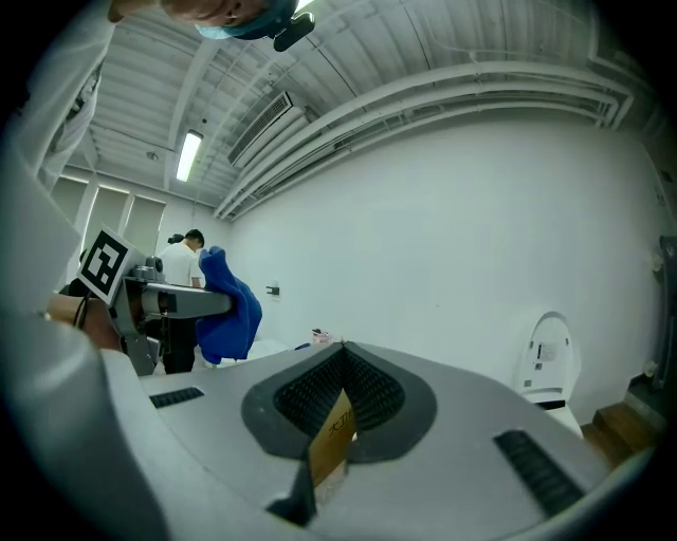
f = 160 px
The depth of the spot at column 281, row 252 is 2.00 metres.
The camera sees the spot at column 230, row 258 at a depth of 3.25 metres.
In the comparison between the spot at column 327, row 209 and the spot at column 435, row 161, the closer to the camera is the spot at column 435, row 161.
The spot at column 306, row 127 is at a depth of 1.20 metres.
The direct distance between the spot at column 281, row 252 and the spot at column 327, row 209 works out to 0.84 metres.
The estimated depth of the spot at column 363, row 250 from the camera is 1.31 metres.
